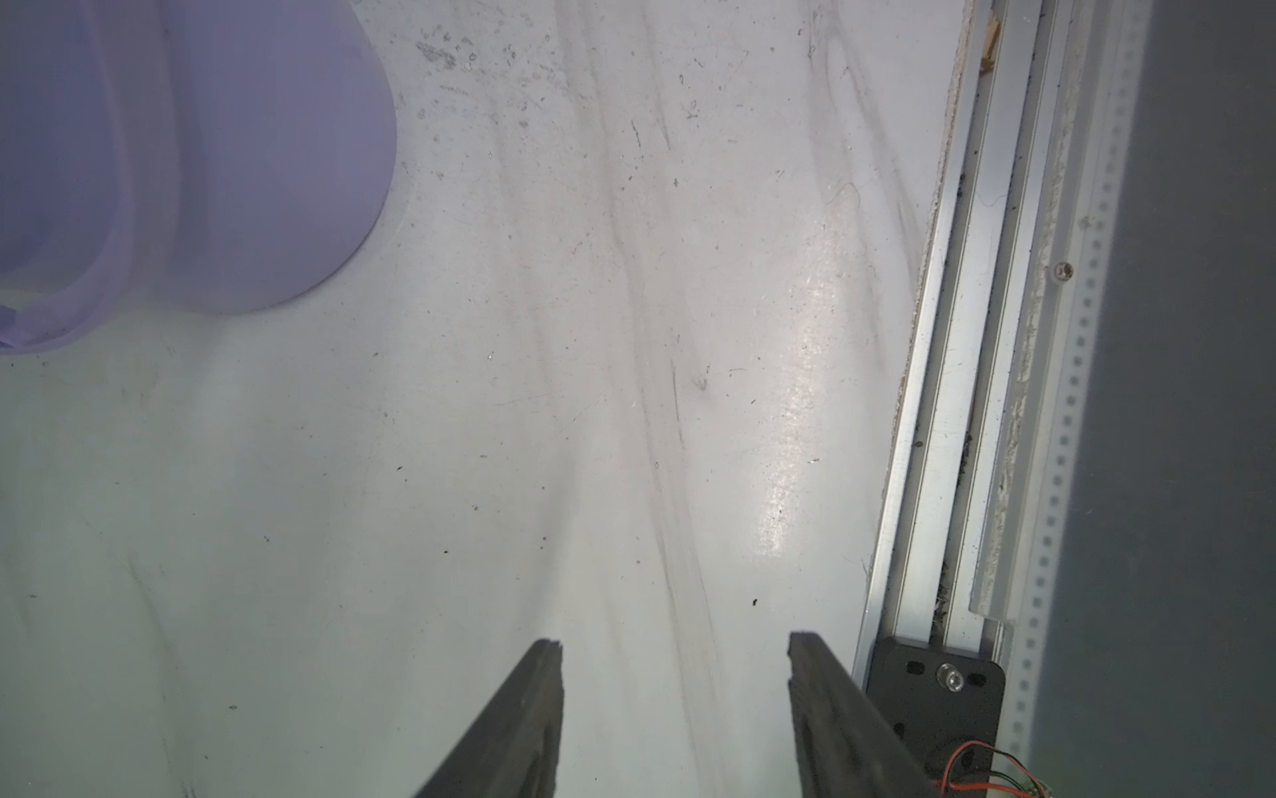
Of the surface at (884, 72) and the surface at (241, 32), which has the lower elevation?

The one that's lower is the surface at (884, 72).

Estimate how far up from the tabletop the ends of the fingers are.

To bring its tips level with the tabletop, the hand must descend 0.132m.

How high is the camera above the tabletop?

The camera is 0.227m above the tabletop.

